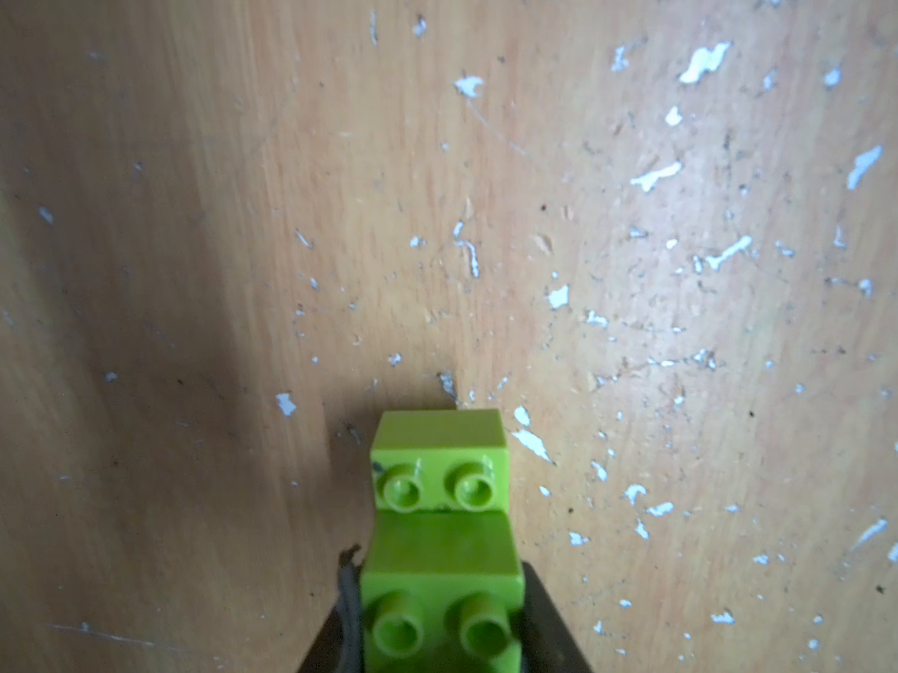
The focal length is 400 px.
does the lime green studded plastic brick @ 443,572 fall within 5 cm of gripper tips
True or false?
true
